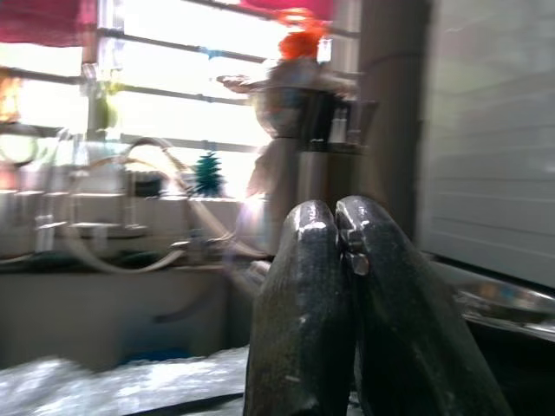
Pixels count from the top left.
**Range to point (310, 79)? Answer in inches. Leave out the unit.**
24.2

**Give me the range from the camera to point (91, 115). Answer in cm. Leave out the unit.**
63.8

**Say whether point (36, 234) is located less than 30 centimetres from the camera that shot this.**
no

